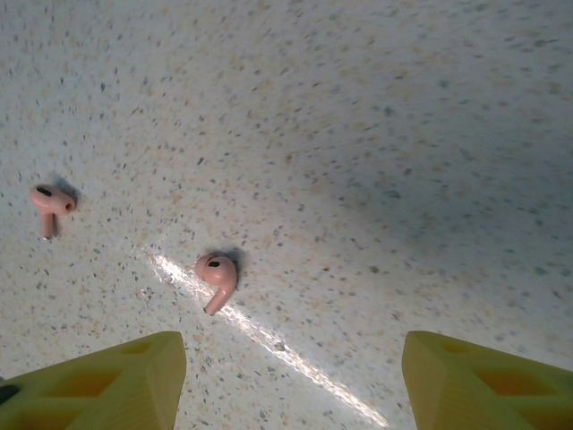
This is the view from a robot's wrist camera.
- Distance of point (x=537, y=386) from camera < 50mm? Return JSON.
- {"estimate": false}
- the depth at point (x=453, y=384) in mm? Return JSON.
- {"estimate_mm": 66}
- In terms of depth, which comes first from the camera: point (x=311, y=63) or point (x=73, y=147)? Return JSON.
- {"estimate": "point (x=311, y=63)"}
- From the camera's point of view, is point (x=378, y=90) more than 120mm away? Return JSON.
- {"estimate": true}
